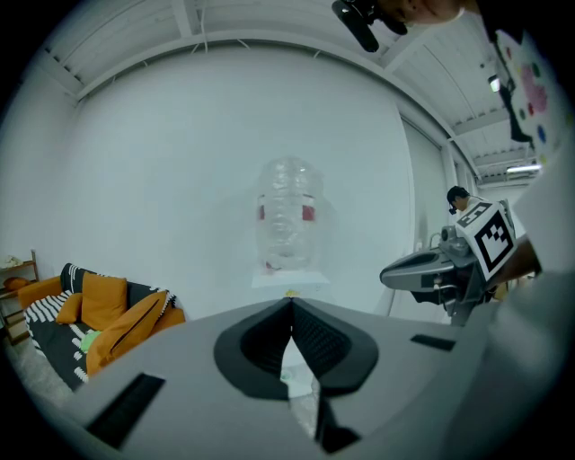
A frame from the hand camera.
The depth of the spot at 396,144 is 93.0 centimeters.
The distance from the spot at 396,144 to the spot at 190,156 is 164.8 centimeters.
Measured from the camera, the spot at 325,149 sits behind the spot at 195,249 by 12.9 centimeters.
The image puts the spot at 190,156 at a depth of 63.2 centimeters.
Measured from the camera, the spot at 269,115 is 70.8 centimeters away.
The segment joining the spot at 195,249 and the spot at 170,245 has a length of 16.5 centimeters.
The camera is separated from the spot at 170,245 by 62.6 centimeters.
